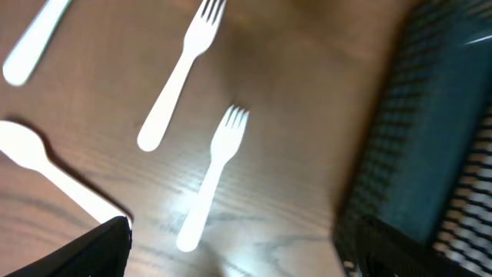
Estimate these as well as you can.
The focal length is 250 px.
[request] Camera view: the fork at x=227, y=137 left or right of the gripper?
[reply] left
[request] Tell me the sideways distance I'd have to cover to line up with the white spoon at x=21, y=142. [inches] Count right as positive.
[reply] -9.0
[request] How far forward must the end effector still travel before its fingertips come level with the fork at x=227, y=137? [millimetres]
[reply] 161
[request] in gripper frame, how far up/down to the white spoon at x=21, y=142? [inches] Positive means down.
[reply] 1.6
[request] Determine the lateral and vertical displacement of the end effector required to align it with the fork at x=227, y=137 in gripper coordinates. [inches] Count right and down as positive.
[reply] (-0.8, 1.6)
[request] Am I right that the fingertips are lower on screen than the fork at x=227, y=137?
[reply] yes
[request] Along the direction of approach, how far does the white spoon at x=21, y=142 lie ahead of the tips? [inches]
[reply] 5.9
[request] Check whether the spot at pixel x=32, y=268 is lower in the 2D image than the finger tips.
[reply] yes
